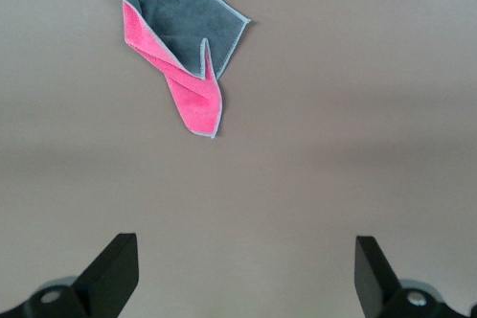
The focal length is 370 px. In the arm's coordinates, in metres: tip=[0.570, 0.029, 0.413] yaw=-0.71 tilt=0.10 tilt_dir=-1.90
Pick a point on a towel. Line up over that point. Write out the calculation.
Towel: at (178, 35)
Spot straight below the gripper: (254, 91)
Offset right in the picture ≈ -0.109 m
Offset up in the picture ≈ 0.086 m
Picture right, in the arm's axes = (cos(yaw), sin(yaw)) = (cos(-0.71), sin(-0.71)) = (0.758, -0.652)
Picture up, in the arm's axes = (-sin(yaw), cos(yaw)) = (0.652, 0.758)
Move = offset right × picture right + offset up × picture up = -0.109 × (0.758, -0.652) + 0.086 × (0.652, 0.758) = (-0.027, 0.136) m
Target = tip + move = (0.570, 0.029) + (-0.027, 0.136) = (0.543, 0.165) m
Distance to move = √((-0.027)² + 0.136²) = 0.139 m
Lined up before moving (within 0.02 m)? 0.139 ≥ 0.02, so no
